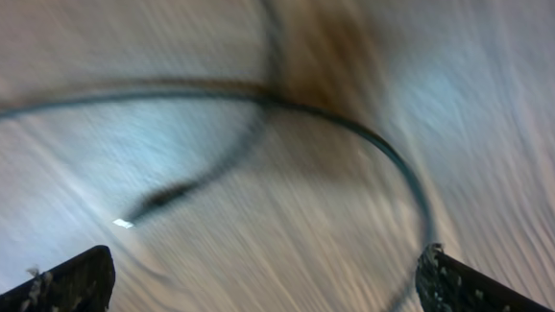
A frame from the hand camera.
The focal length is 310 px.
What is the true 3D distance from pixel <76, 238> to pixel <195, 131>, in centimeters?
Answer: ~11.2 centimeters
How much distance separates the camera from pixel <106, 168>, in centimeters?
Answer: ~16.4 centimeters
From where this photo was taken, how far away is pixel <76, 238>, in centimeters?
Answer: ~18.8 centimeters
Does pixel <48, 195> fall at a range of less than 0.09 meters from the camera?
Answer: No
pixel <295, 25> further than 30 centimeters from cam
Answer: No
